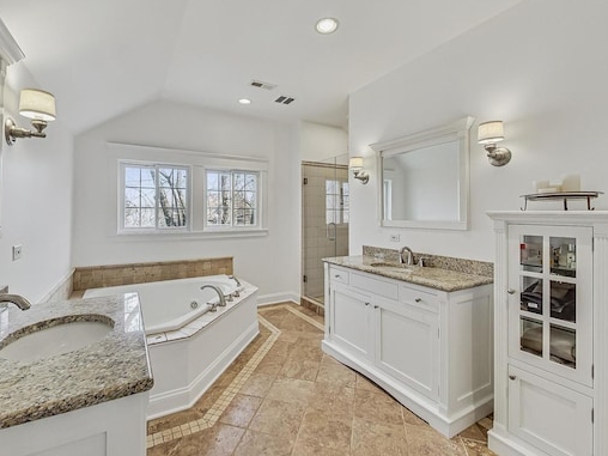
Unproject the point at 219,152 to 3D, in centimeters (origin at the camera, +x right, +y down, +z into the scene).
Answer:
(-117, -103, 405)

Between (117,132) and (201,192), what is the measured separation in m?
1.18

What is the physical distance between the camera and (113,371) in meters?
0.79

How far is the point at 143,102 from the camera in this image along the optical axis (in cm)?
334

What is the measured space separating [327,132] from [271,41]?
2.22m

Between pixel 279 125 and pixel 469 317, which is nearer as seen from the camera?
pixel 469 317

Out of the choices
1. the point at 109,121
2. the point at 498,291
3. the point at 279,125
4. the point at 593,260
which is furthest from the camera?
the point at 279,125

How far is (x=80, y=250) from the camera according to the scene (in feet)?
10.4

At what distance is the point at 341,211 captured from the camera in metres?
4.58

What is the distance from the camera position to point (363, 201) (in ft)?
11.0

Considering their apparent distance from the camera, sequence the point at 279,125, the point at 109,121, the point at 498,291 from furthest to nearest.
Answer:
the point at 279,125 > the point at 109,121 > the point at 498,291

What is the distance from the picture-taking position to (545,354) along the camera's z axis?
1681 mm

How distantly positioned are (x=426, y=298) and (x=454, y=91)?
1.67 m

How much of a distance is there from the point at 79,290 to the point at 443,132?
12.8 ft

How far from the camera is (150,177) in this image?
367 centimetres

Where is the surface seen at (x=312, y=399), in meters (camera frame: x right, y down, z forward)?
(0.05, 1.25, 2.18)

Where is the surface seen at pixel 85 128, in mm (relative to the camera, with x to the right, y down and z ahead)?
(-2384, -1077, 3093)

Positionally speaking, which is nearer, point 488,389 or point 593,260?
point 593,260

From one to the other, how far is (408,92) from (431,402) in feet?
8.27

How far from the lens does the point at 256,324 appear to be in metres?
3.29

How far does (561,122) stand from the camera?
1.98 m

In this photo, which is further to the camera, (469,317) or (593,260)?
(469,317)

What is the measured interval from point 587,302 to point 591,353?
0.24 m
